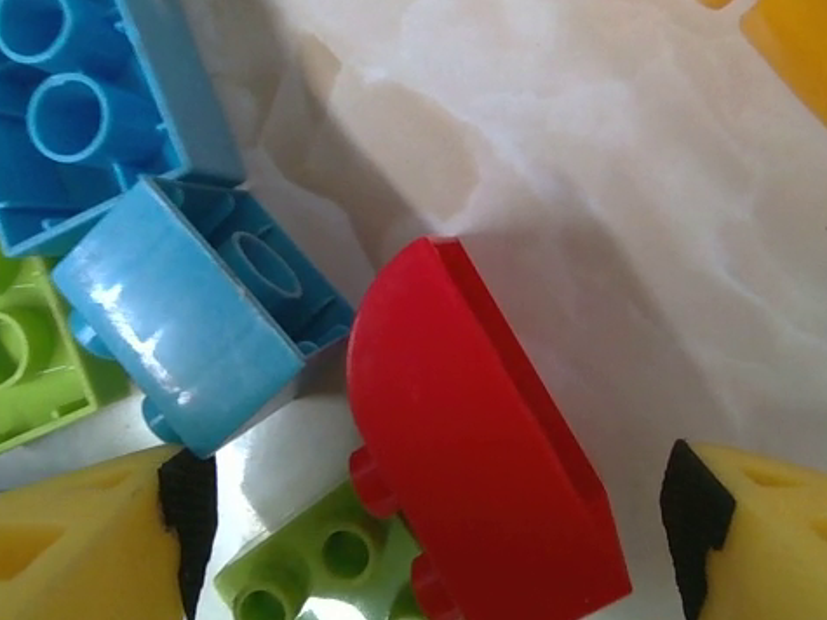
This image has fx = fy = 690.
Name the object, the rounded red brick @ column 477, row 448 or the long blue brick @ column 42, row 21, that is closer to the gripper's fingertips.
rounded red brick
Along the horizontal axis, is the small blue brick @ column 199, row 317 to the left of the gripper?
Yes.
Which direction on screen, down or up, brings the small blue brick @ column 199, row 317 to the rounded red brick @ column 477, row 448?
down
